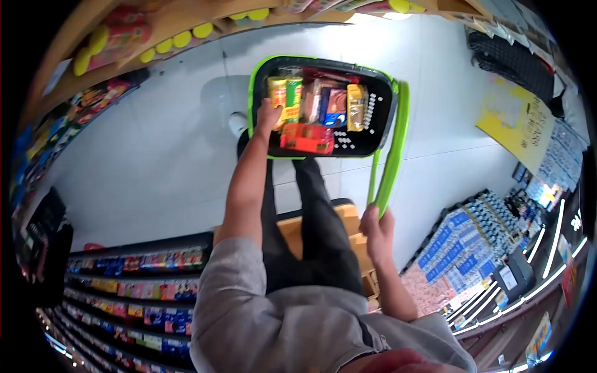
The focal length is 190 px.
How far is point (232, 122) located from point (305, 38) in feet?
1.86

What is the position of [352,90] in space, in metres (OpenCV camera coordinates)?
(0.194, -0.390, 0.634)

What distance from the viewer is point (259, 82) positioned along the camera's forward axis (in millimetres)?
512

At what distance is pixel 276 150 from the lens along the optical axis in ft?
2.29

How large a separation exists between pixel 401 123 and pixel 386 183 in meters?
0.10

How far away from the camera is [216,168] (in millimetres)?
1036

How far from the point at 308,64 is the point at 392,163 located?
433 mm

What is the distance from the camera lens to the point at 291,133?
673 mm

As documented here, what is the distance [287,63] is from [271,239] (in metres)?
0.53

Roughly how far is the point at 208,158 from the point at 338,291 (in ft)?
3.09

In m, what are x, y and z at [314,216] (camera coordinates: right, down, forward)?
(0.043, 0.079, 0.656)

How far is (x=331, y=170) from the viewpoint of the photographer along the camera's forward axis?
4.274ft

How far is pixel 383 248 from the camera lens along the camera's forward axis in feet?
1.03

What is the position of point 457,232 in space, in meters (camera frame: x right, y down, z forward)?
(1.898, 0.487, 1.725)

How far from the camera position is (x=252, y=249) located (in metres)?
0.28

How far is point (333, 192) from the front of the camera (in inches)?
54.48

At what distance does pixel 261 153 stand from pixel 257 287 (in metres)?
0.30

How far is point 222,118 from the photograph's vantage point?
895 millimetres
